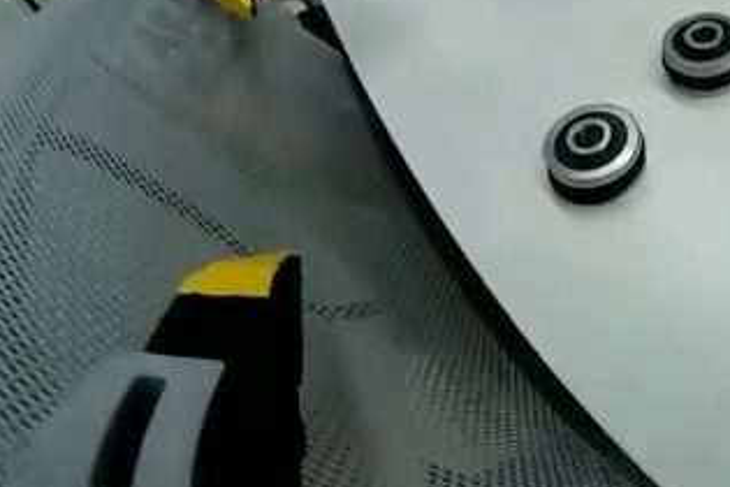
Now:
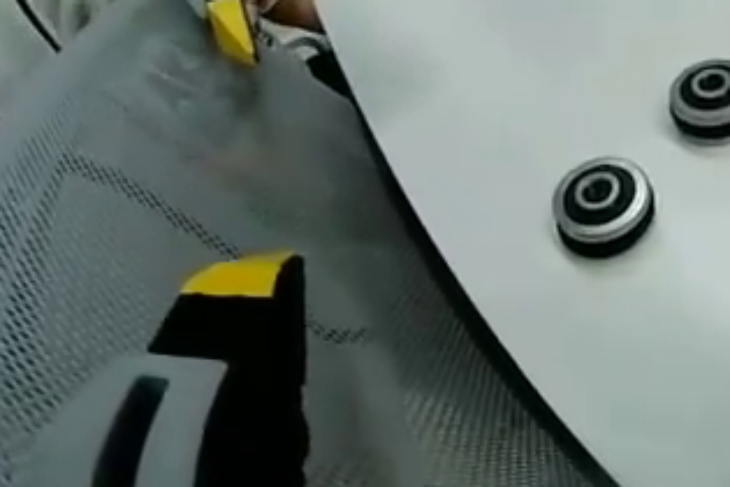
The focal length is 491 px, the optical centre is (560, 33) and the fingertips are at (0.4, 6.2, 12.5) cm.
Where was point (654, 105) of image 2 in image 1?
[645, 54]
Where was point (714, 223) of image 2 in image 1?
[704, 176]
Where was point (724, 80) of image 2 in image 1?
[716, 32]
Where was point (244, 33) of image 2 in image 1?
out of view
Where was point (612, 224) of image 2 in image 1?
[602, 170]
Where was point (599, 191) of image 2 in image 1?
[590, 136]
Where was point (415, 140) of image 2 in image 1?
[404, 90]
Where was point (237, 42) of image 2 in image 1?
out of view
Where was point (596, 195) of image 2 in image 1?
[587, 141]
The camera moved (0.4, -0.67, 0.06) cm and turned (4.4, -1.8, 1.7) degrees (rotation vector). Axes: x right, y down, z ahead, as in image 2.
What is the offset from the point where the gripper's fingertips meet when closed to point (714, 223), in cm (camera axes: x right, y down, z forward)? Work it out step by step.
In image 1: (704, 176)
Lens distortion: too large to triangulate
Depth ≈ 18.3 cm
Right of the camera ≈ 6.3 cm
Down from the camera ≈ 7.8 cm
Offset = (right, down, depth) - fingertips = (6.3, 7.8, 18.3) - (0.4, 6.2, 12.5) = (5.9, 1.6, 5.8) cm
Between the fingers? no
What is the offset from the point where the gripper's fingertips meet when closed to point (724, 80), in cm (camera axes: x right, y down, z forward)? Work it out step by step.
In image 1: (716, 32)
Lens distortion: small
Corrected for the turn = (716, 32) rotated by (-4.4, 1.8, -1.7) degrees = (734, 65)
Disparity in y = 65 - 80 = -15 px
Pixels from centre = 65 - 33 = 32 px
Depth = (focal length × move down - pixels from centre × move ahead) / disparity = (491 × (-0.67) - 32 × 0.06) / (-15) = (-328.97 - 1.92) / (-15) = -330.89 / (-15) = 22.1 cm
Right of the camera ≈ 7.7 cm
Down from the camera ≈ 2.2 cm
Offset = (right, down, depth) - fingertips = (7.7, 2.2, 22.1) - (0.4, 6.2, 12.5) = (7.3, -4.0, 9.6) cm
Between the fingers? no
